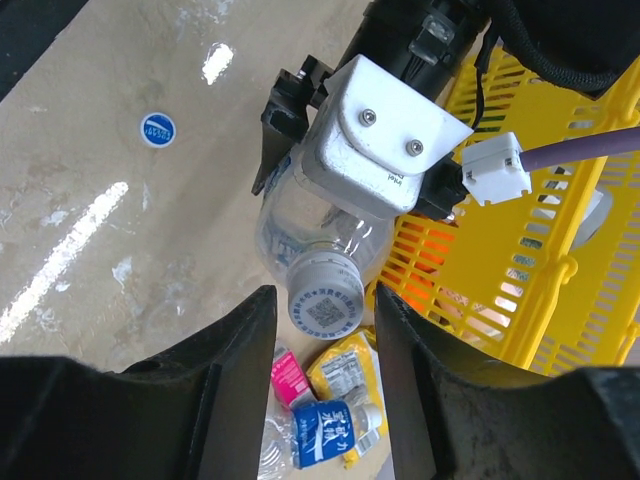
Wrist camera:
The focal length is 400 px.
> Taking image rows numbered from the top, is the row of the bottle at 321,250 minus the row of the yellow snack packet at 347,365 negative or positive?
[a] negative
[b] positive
a
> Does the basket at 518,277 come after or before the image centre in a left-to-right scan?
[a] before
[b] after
b
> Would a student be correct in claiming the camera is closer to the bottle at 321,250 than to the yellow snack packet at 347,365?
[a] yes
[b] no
a
